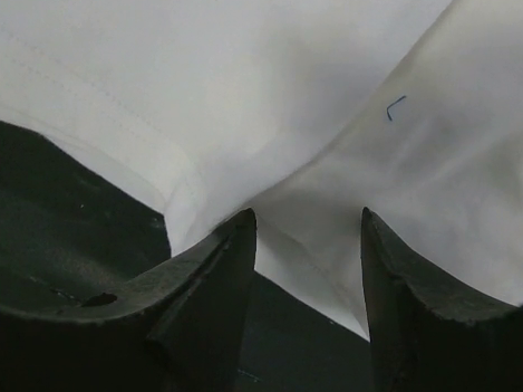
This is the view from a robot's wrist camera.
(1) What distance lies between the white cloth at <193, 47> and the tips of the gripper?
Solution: approximately 2.6 in
